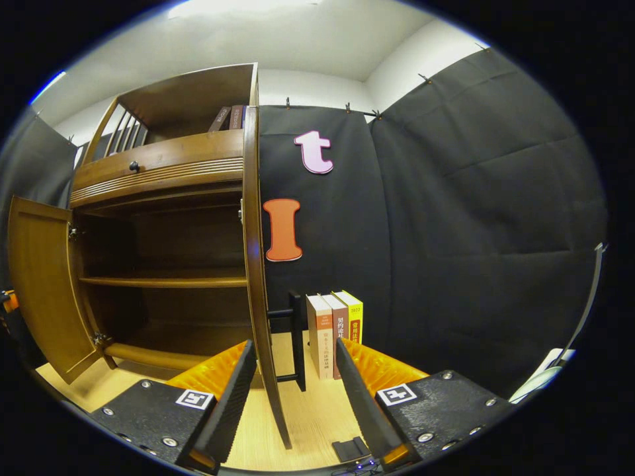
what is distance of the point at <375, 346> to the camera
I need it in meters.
1.021
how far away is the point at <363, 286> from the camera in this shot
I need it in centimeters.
103.3
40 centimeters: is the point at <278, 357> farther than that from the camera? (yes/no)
Yes
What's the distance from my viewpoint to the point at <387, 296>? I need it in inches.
41.4
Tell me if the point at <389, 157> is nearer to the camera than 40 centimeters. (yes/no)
No
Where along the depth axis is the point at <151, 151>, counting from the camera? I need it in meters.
0.360
